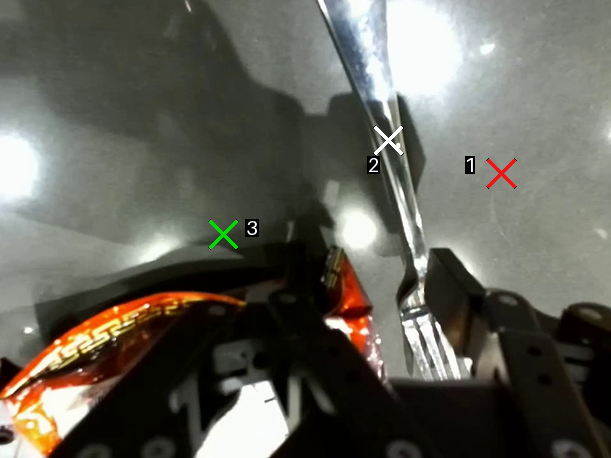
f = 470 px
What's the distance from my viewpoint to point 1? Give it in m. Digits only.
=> 0.180
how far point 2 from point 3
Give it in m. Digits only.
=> 0.070
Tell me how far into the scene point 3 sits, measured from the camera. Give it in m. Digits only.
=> 0.177
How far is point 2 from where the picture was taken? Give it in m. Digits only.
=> 0.164
